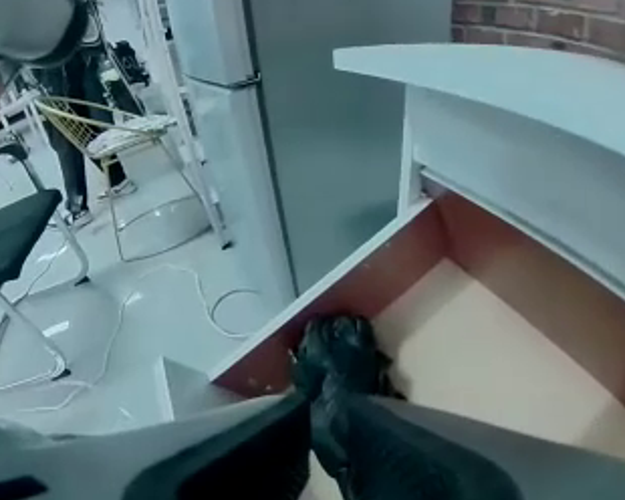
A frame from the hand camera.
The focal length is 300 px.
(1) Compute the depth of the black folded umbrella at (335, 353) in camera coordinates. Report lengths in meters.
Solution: 0.248
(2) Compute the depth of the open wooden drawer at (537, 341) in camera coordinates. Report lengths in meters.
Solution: 0.237
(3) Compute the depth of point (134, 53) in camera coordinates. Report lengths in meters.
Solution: 4.113
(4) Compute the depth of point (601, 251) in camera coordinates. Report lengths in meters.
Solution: 0.121
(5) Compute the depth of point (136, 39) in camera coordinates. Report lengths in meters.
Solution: 4.044
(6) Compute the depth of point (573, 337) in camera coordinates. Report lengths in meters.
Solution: 0.196
